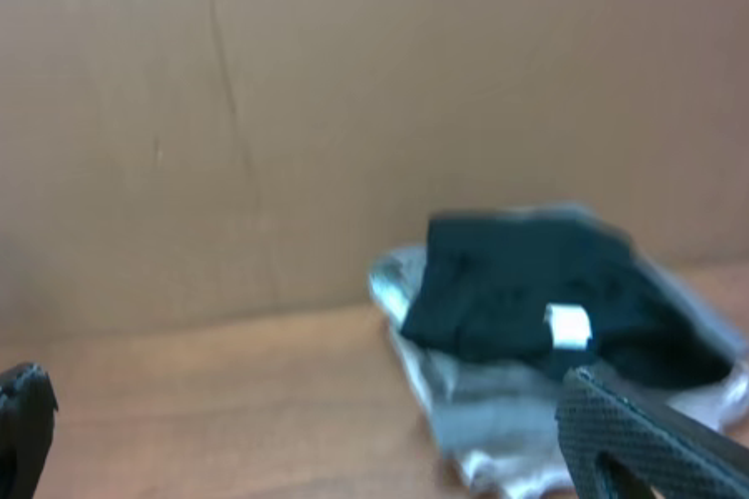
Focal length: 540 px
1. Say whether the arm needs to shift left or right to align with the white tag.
right
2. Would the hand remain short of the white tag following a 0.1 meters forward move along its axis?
yes
